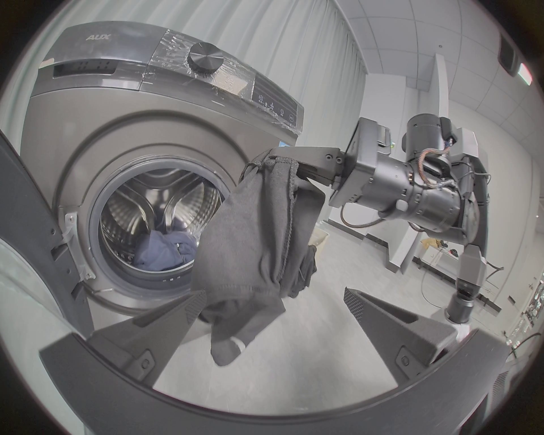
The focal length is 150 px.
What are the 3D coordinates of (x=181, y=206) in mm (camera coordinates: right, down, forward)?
(-349, -42, 519)

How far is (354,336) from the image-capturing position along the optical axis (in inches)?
22.57

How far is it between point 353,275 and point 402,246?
2.565 feet

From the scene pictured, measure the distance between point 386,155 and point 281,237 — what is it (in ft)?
0.462

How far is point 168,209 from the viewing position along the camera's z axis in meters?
0.464

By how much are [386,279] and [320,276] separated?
0.842 metres

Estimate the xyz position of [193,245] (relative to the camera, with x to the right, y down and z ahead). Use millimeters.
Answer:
(-297, 106, 515)

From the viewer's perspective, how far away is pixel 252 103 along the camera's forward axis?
0.239 meters

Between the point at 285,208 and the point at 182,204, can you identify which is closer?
the point at 285,208

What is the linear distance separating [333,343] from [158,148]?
3.002ft

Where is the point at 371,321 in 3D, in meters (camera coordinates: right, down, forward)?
(0.058, 0.061, 0.064)

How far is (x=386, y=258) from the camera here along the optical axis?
1650 millimetres

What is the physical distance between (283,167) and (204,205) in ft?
1.803

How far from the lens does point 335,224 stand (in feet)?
8.117

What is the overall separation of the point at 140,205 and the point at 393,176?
618 millimetres

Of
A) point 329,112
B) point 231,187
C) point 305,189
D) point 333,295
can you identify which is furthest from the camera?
point 329,112

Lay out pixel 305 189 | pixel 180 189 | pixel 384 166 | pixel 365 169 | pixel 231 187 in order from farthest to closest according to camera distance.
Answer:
pixel 180 189
pixel 231 187
pixel 305 189
pixel 384 166
pixel 365 169

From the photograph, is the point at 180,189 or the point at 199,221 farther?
the point at 199,221

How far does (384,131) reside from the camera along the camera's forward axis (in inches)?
4.82

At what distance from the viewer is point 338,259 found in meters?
1.359

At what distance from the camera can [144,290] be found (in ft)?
0.797

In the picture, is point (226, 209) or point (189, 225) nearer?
point (226, 209)

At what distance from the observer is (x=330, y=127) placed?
4.801 ft
